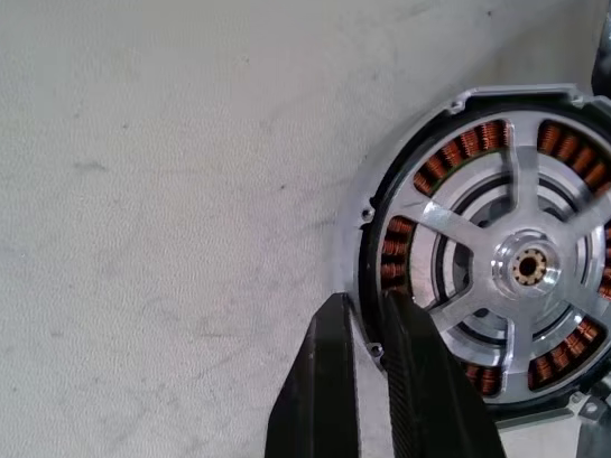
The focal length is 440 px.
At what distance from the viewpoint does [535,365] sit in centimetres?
10.8

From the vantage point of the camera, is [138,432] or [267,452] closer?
[267,452]

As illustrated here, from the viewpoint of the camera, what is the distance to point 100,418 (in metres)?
0.137

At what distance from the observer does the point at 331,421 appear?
6.4cm

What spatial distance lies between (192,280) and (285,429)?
0.083 meters

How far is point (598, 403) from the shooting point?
105 mm

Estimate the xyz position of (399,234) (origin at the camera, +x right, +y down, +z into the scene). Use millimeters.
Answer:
(22, 1, 104)

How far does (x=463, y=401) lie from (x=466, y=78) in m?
0.123

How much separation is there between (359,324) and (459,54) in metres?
0.104

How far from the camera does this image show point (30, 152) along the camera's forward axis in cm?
13.0

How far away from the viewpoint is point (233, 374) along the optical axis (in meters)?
0.144

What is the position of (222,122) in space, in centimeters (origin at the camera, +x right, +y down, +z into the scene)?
(-2.6, -3.3, 13.9)

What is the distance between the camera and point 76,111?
132 mm

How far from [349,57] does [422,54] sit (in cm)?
2.6

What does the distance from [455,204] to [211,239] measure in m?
0.075

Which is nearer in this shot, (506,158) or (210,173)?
(506,158)

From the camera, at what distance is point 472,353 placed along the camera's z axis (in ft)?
0.350

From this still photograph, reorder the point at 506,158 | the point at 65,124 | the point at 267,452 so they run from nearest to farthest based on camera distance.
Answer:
1. the point at 267,452
2. the point at 506,158
3. the point at 65,124

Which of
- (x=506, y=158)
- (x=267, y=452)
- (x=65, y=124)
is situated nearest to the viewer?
(x=267, y=452)

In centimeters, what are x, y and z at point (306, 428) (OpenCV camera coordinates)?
(0.0, 2.9, 6.3)

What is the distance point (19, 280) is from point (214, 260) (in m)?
0.057

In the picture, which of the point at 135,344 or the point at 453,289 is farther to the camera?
the point at 135,344

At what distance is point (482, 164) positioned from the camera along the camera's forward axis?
4.02 inches
